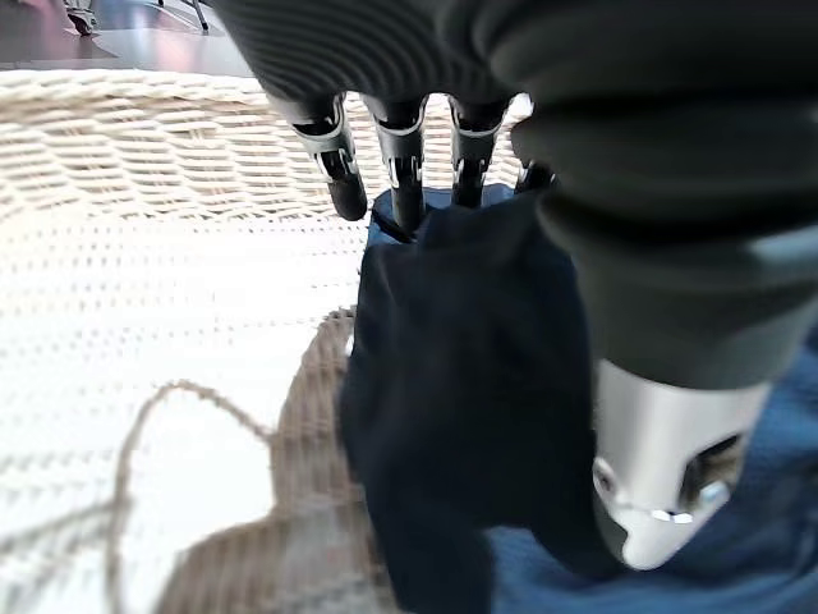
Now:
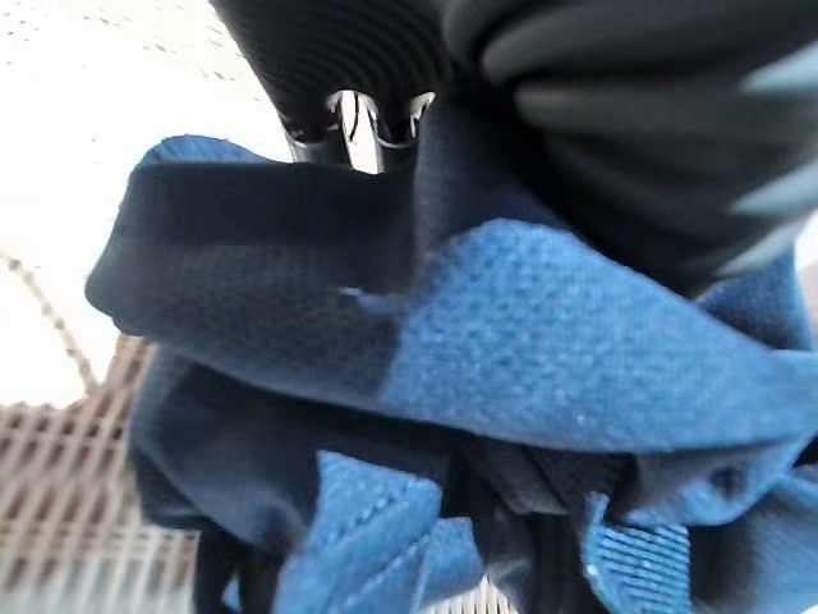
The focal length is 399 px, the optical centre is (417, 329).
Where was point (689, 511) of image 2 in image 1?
out of view
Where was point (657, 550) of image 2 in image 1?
out of view
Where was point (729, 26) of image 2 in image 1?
on the gripper
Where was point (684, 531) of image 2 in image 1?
out of view
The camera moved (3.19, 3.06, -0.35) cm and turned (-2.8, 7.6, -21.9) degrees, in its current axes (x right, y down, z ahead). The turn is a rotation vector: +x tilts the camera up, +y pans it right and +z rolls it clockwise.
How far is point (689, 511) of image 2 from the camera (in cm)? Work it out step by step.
Same point in image 1: out of view, so can't triangulate
Estimated depth ≈ 6.2 cm
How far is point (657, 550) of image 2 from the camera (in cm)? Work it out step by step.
Same point in image 1: out of view, so can't triangulate
Estimated depth ≈ 7.0 cm
